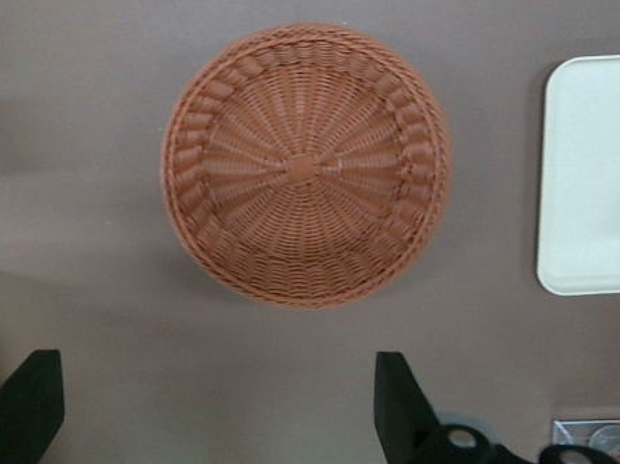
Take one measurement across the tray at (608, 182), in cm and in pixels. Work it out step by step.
Actual span ≈ 26.6 cm
Opposite edges: (616, 55), (616, 292)
Span in the image = 292 − 55 = 237 px
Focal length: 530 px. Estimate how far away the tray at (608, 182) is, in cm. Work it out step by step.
Distance = focal length × actual span ÷ span in the image = 530 × 26.6 ÷ 237 = 59.5 cm
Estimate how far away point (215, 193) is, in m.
0.589
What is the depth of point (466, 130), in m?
0.577
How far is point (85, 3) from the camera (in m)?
0.562
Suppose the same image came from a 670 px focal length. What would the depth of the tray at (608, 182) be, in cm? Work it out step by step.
Distance = focal length × actual span ÷ span in the image = 670 × 26.6 ÷ 237 = 75.2 cm
